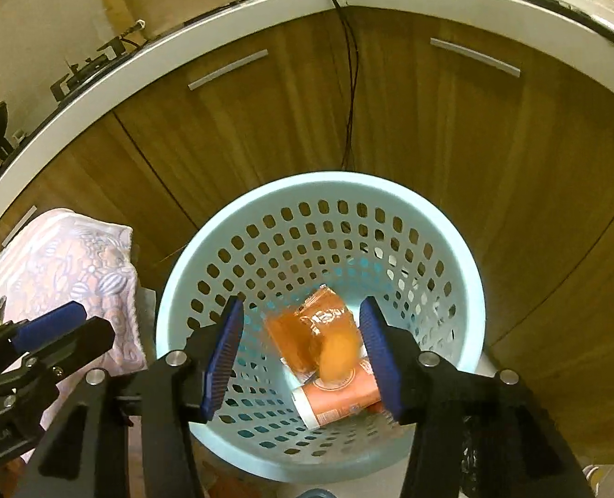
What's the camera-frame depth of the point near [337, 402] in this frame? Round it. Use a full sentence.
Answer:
The point near [337, 402] lies at roughly 0.25 meters from the camera.
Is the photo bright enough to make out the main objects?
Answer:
Yes, the lighting is good enough to see the main objects, though the lower edge is darker.
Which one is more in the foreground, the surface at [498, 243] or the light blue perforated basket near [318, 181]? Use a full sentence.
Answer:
Looking at the surface at [498, 243] and the light blue perforated basket near [318, 181], the camera sits closer to the light blue perforated basket near [318, 181].
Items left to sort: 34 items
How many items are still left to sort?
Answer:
There are 34 items left to sort.
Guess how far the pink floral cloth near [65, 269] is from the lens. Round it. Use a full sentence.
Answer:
The distance from the camera to the pink floral cloth near [65, 269] is 0.23 meters.
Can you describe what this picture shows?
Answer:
A black two-fingered gripper is held over a light blue basket containing a few orange items, with wooden cabinets behind it and a patterned pale pink cloth at the left.
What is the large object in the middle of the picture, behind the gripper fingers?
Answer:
It is a light blue plastic basket with holes in its sides.
